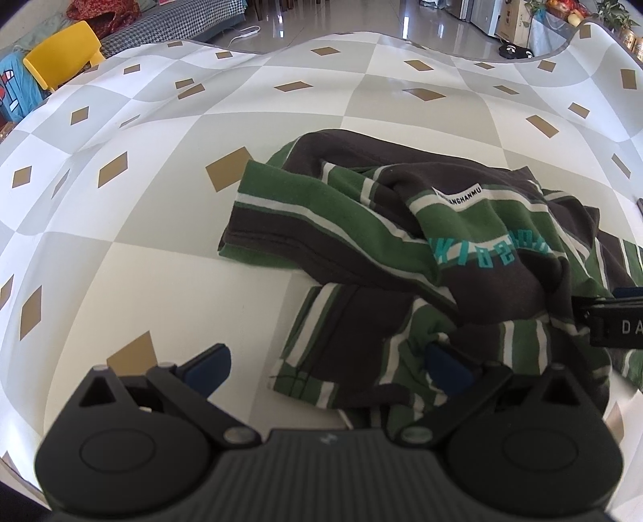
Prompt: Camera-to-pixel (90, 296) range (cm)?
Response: 18.9 centimetres

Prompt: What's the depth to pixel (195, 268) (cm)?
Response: 19.8 centimetres

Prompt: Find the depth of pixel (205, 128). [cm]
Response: 28.7 centimetres

